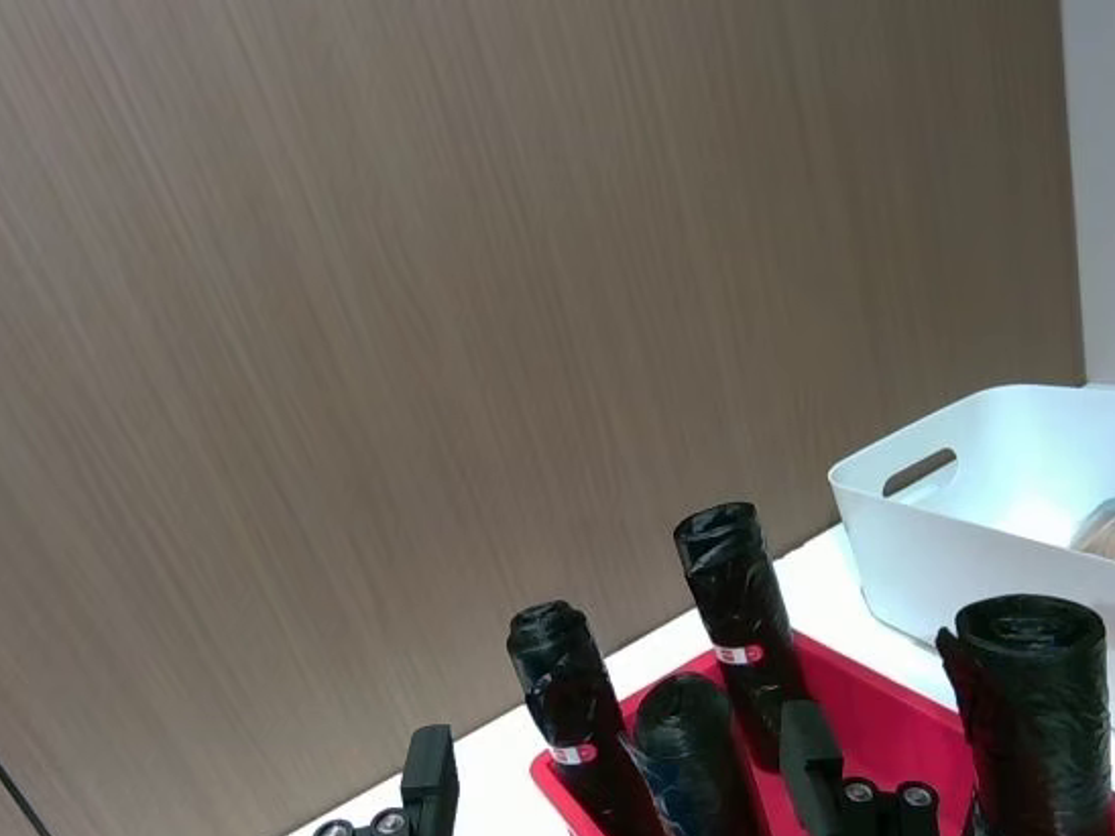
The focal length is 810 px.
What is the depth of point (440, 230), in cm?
52.8
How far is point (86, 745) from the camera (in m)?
0.486
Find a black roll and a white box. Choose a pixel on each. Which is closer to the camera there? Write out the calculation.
Black roll: pixel (688, 757), depth ~ 27.9 cm
White box: pixel (977, 529), depth ~ 43.7 cm
Comparison: 27.9 < 43.7
Closer to the camera: black roll
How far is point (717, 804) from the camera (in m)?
0.287
